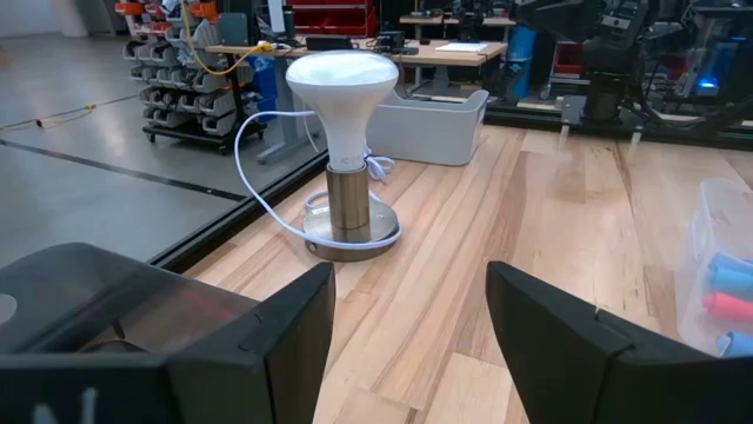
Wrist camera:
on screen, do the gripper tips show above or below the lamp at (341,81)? Below.
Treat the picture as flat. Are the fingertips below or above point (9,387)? Above.
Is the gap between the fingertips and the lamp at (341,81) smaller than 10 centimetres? Nope.
